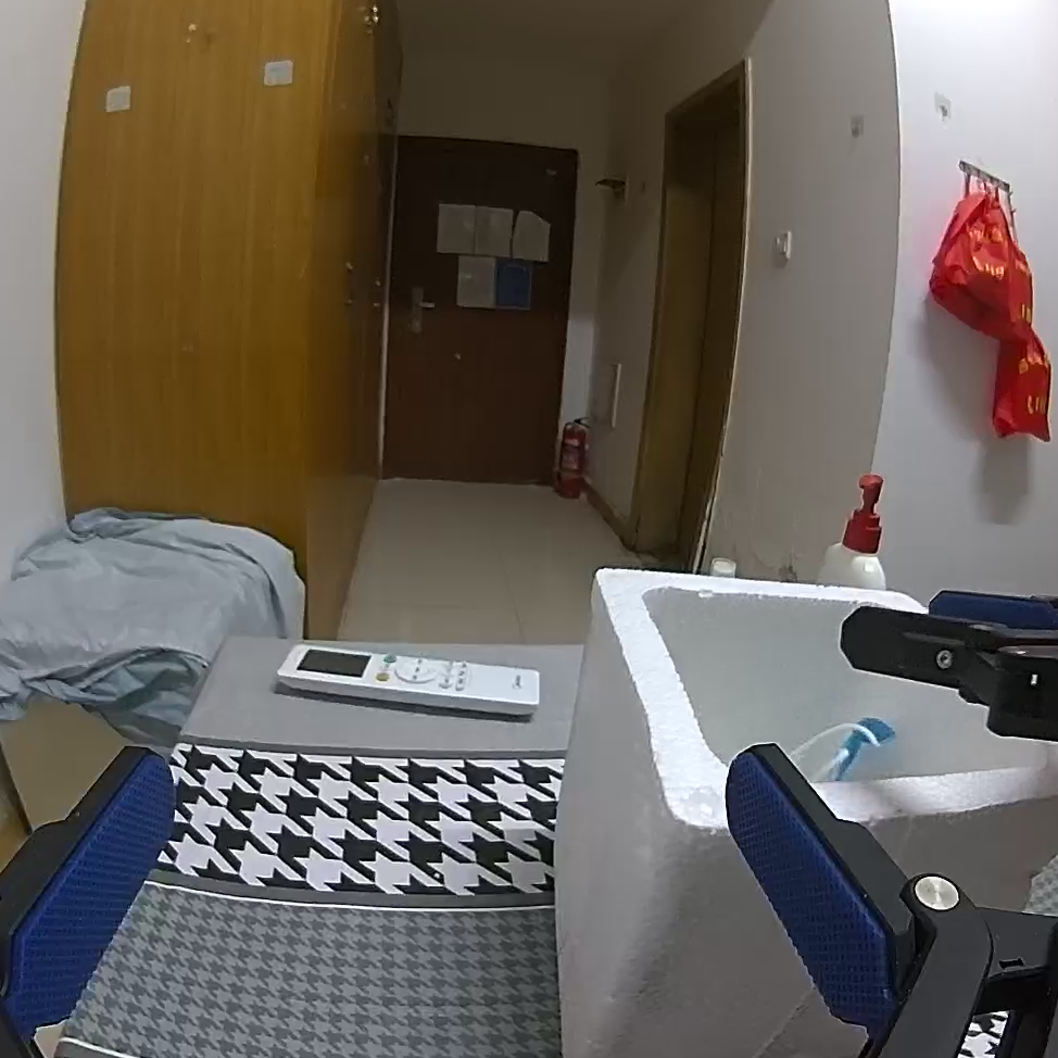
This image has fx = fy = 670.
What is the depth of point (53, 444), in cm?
131.2
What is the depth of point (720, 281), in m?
2.171
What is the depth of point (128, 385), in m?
1.303
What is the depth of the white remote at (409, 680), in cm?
49.5
